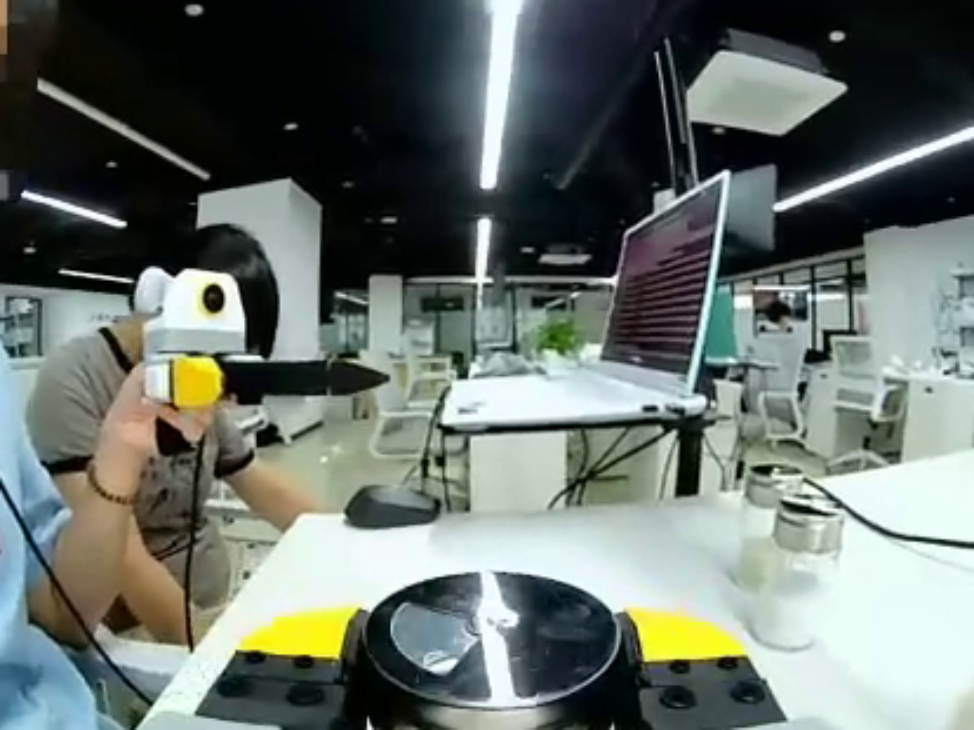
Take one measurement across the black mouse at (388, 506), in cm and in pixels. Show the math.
True size ~ 9.8 cm
Edges: (344, 509), (438, 503)
Apparent size = sqrt((438 - 344)**2 + (509 - 503)**2) = 94 px
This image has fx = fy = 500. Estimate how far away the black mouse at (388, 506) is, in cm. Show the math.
Distance from the camera = focal length * true size / apparent size = 500 * 9.8 / 94 = 52.1 cm
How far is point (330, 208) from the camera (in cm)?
497.3
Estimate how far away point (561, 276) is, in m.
5.250
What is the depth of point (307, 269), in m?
4.567
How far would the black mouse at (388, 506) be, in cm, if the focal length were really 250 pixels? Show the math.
Distance from the camera = focal length * true size / apparent size = 250 * 9.8 / 94 = 26.1 cm
